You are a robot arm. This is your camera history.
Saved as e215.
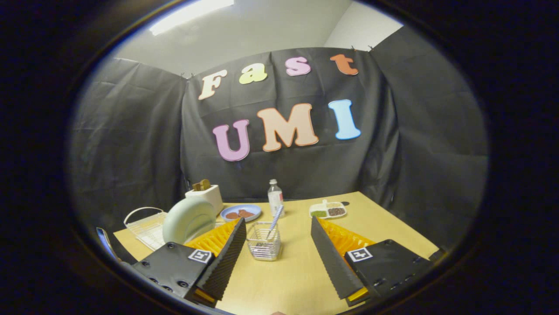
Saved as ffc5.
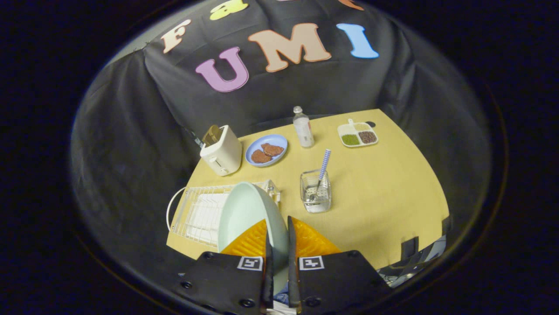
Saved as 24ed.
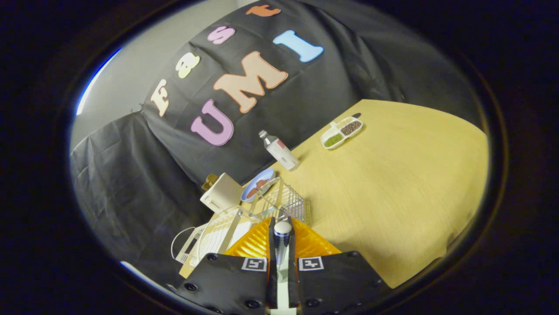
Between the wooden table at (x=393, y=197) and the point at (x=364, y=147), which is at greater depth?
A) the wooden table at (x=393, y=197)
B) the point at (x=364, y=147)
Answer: B
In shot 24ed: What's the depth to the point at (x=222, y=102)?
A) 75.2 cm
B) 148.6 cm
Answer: A
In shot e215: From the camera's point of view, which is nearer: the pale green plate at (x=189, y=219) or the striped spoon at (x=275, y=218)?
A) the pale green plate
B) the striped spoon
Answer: A
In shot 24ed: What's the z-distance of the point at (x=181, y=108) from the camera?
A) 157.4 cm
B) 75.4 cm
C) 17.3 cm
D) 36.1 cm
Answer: B
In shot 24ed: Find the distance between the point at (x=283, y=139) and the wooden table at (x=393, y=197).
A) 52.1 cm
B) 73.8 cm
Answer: B
